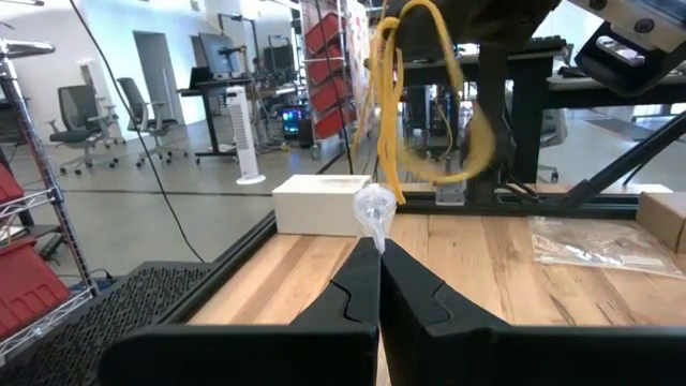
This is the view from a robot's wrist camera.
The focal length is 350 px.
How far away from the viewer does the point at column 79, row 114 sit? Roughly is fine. 13 feet.
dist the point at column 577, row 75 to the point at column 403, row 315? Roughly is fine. 4 feet.
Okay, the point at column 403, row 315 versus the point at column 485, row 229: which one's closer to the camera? The point at column 403, row 315.
